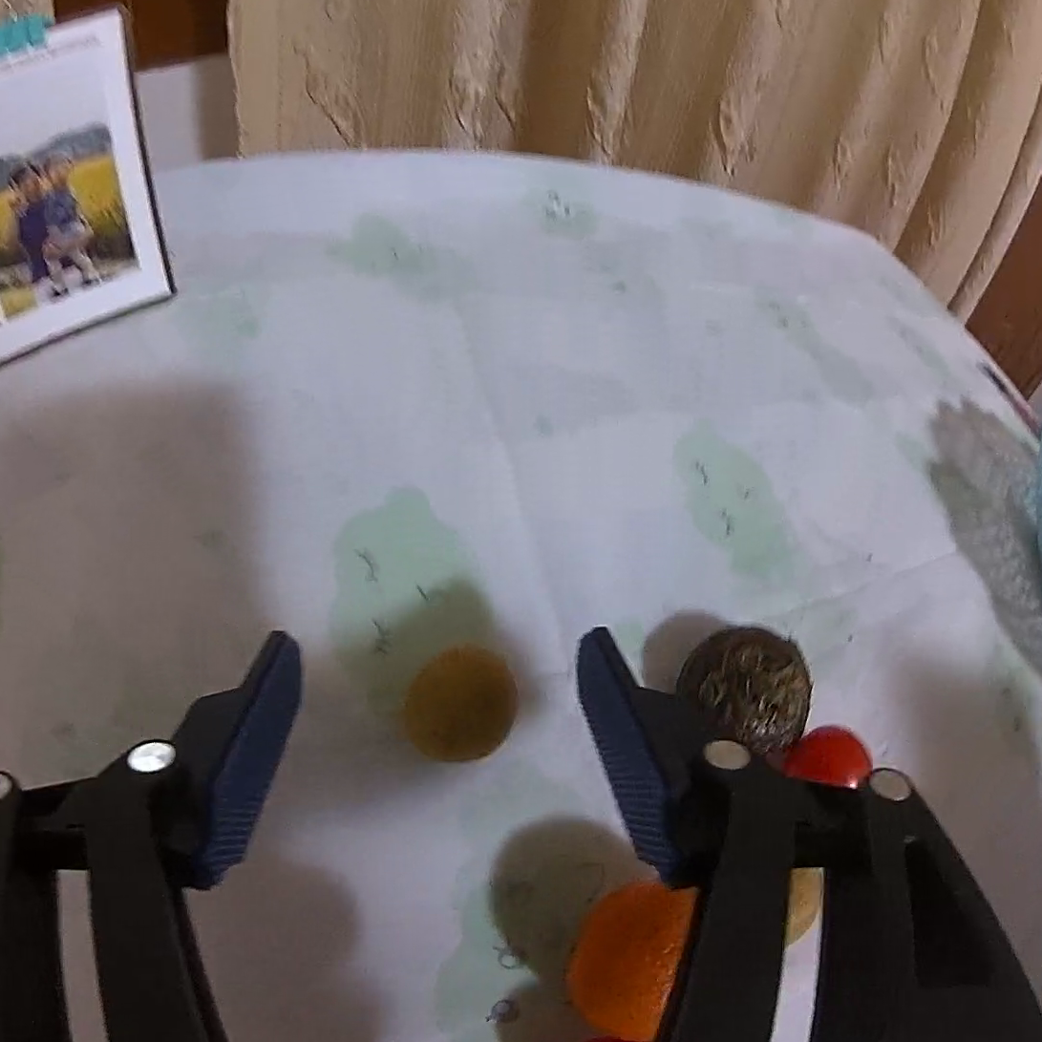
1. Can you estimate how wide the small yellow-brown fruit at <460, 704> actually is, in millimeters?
The small yellow-brown fruit at <460, 704>: about 26 mm.
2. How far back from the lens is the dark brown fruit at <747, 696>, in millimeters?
I'd say 129 mm.
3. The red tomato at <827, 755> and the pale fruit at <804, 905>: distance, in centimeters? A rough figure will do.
It's about 4 cm.
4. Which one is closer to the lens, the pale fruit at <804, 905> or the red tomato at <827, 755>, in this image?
The pale fruit is closest.
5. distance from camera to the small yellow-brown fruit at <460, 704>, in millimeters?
That's 124 mm.
